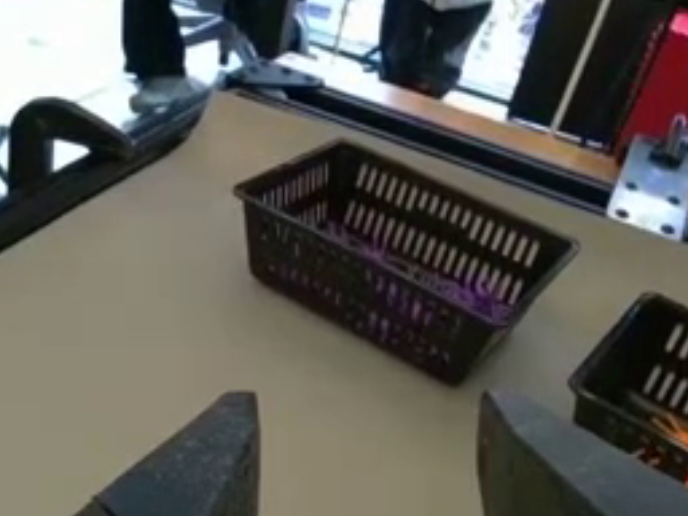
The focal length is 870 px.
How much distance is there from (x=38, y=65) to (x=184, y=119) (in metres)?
2.414

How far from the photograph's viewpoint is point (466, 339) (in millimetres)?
414

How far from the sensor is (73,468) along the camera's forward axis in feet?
1.096

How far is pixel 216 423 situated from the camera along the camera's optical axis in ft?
0.304

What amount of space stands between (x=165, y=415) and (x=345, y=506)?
87 mm

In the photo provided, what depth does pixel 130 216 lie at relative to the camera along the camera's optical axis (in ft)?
1.656

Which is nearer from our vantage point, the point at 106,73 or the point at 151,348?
the point at 151,348

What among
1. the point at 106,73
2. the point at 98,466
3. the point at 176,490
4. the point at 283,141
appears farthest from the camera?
the point at 106,73

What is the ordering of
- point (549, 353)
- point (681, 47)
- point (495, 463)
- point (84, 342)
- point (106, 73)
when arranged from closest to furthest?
point (495, 463)
point (84, 342)
point (549, 353)
point (681, 47)
point (106, 73)

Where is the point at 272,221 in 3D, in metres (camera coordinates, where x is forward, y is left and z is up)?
(0.445, 0.038, 0.018)

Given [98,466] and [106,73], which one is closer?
[98,466]

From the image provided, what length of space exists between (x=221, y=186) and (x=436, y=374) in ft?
0.670

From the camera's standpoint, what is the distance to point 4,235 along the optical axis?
17.73 inches

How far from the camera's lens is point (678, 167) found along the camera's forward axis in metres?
0.693

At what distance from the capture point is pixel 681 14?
0.963 metres

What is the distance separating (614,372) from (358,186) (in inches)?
7.33

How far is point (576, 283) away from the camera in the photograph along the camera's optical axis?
54.8 centimetres

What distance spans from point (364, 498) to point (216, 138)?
0.333 metres

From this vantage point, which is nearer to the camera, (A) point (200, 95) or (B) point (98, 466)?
(B) point (98, 466)

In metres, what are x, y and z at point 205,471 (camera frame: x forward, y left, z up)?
(0.079, 0.013, -0.020)

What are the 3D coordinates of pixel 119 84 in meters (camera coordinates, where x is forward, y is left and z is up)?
(2.783, 0.733, 0.561)

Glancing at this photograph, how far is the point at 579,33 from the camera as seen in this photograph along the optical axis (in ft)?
3.516

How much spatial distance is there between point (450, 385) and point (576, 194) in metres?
0.281
